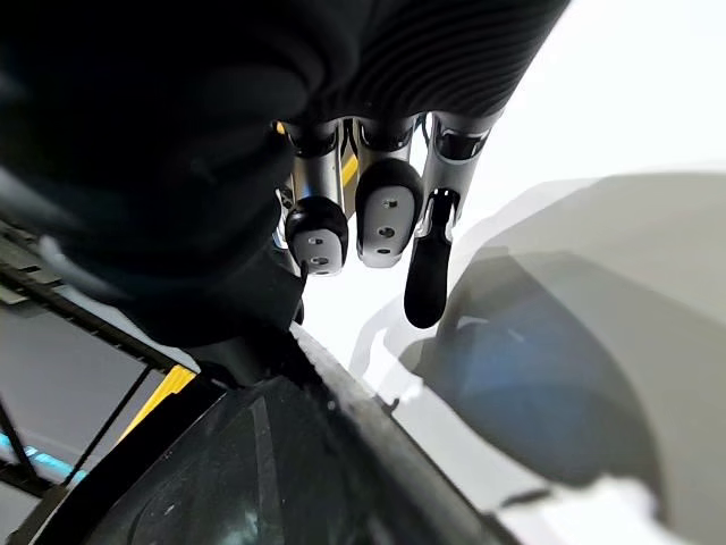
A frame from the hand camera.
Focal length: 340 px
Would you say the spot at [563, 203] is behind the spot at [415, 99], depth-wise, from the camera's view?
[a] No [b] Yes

[b]

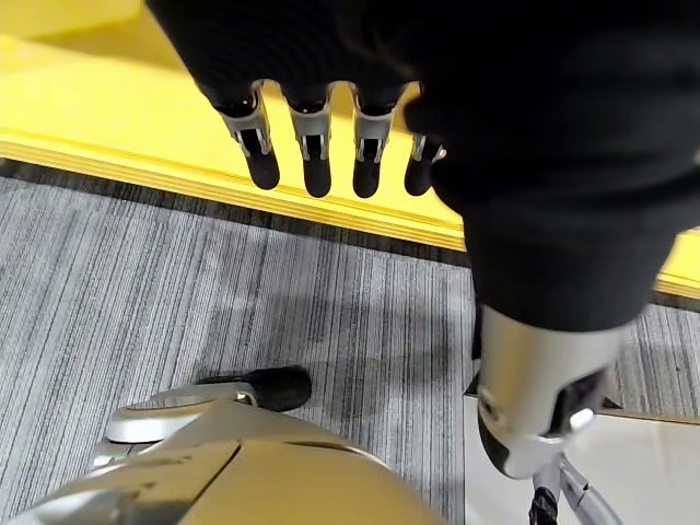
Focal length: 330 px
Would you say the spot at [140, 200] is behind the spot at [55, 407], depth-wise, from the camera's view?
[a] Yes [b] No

[a]

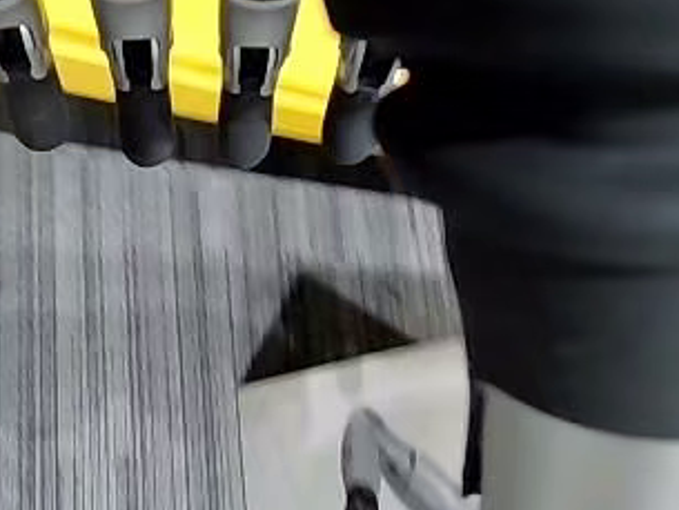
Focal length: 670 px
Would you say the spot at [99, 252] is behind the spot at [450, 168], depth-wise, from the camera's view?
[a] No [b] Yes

[b]

